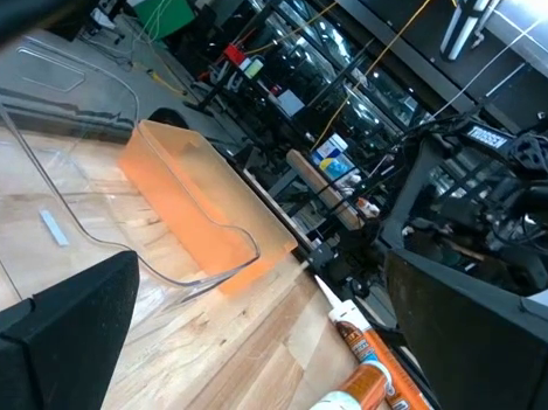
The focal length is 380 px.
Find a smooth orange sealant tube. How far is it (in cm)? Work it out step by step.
Pixel: (366, 353)
Edge pixels: (356, 355), (380, 338)
Size in the image = √((380 − 356)² + (355 − 338)²) = 29 px
Physical size ≈ 4.9 cm
Depth = focal length × physical size ÷ size in the image = 380 × 4.9 ÷ 29 = 64.2 cm
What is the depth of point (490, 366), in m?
0.07
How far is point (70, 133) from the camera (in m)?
0.47
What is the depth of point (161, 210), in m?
0.50
